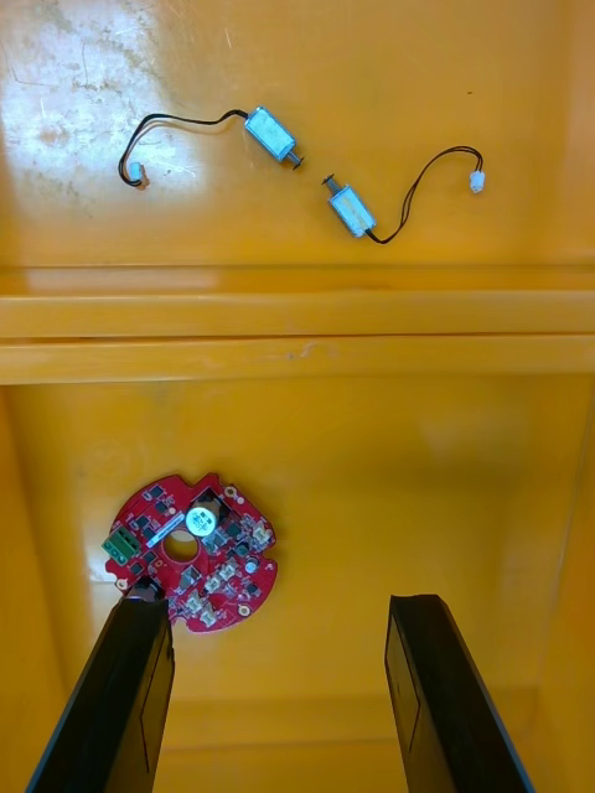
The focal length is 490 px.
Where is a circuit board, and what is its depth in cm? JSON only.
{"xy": [228, 574], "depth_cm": 26.0}
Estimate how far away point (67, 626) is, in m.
0.284
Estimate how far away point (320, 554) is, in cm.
27.4
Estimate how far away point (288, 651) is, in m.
0.293
